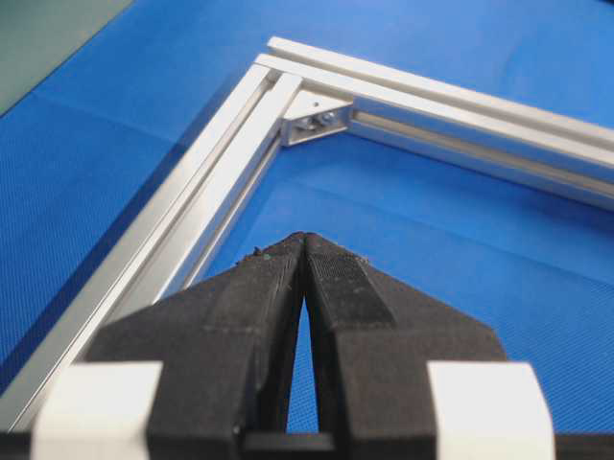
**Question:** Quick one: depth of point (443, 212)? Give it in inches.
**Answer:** 12.0

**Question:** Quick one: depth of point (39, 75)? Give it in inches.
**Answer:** 13.8

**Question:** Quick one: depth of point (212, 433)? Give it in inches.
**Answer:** 2.5

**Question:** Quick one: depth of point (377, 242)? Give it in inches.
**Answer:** 11.3

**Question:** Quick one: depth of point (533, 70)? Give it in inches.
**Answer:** 15.3

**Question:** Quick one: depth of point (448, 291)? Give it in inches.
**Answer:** 10.7

